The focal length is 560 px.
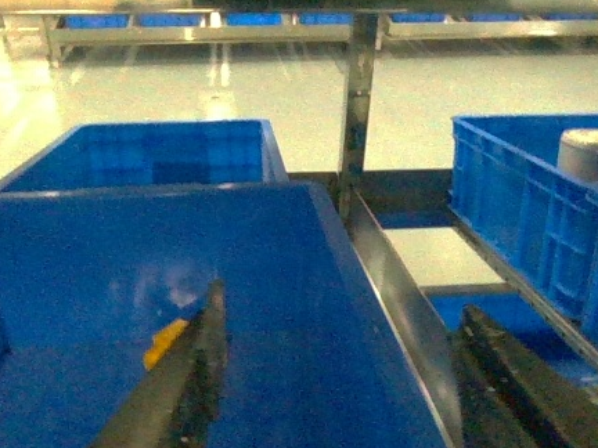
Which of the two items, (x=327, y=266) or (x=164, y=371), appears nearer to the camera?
(x=164, y=371)

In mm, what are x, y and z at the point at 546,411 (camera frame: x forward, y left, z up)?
(74, -32, -24)

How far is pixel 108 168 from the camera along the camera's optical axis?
951 mm

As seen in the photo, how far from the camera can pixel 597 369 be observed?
2.098 feet

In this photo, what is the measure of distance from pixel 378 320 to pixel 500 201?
563mm

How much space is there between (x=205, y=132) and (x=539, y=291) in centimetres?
57.5

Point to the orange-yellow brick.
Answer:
(168, 340)

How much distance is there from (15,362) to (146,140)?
486mm

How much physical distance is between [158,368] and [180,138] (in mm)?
905

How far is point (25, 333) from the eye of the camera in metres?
0.568

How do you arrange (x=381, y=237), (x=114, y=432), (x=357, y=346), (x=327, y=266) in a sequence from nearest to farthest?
(x=114, y=432)
(x=357, y=346)
(x=327, y=266)
(x=381, y=237)

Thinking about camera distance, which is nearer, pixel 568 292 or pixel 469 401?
pixel 469 401

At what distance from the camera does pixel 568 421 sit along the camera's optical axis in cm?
7.1

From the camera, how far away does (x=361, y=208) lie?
91.9 centimetres

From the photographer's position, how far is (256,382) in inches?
21.02

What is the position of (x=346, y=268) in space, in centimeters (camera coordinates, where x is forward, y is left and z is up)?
(40.5, -3.4, -3.2)

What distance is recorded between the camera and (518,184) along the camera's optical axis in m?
0.774

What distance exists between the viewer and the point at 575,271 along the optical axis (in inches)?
25.30
